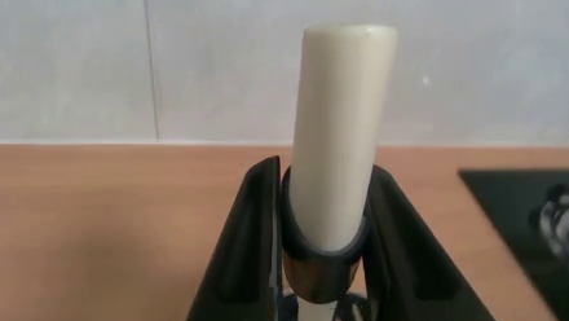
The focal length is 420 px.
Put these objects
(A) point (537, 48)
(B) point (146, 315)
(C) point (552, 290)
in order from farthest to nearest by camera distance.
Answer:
(A) point (537, 48), (C) point (552, 290), (B) point (146, 315)

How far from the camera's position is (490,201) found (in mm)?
660

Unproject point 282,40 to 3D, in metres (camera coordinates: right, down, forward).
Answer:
(-0.003, -0.162, 0.583)

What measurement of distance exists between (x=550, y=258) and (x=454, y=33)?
35.3cm

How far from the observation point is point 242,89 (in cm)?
62.6

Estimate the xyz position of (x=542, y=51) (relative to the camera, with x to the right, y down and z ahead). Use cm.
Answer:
(41.0, -17.4, 66.9)

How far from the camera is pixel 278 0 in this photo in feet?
1.791

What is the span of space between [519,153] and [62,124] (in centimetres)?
80.2

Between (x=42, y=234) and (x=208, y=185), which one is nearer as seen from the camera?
(x=42, y=234)

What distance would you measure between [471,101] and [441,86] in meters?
0.075

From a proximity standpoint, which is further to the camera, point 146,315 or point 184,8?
point 184,8

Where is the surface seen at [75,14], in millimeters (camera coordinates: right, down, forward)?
(-254, -176, 517)

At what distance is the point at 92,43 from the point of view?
54.2 cm

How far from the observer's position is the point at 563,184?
72.9 cm

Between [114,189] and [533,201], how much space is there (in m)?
0.645

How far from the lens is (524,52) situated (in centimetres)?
66.4

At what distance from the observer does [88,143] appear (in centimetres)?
60.4

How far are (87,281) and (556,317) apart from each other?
1.827 feet

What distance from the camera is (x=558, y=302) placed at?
0.518m

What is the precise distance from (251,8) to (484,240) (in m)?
0.452

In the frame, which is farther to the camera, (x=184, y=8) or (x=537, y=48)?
(x=537, y=48)

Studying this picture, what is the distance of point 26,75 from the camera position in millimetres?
557

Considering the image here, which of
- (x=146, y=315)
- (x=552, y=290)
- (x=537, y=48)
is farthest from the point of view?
(x=537, y=48)
